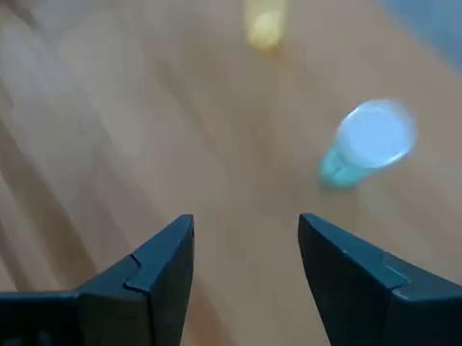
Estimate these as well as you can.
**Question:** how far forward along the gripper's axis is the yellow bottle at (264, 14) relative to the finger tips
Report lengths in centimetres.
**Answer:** ~13.0 cm

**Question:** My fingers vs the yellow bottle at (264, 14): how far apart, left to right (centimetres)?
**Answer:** 1.7 cm to the right

